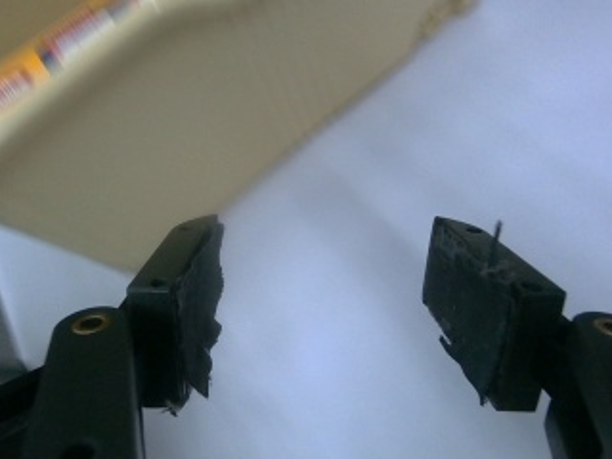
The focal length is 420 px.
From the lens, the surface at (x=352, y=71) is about 0.276m away.
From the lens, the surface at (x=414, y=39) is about 0.292m away.
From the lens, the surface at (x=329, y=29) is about 0.233m away.
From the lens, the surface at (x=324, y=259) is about 0.264m away.
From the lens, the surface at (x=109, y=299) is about 0.294m away.
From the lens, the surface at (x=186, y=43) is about 0.180m away.
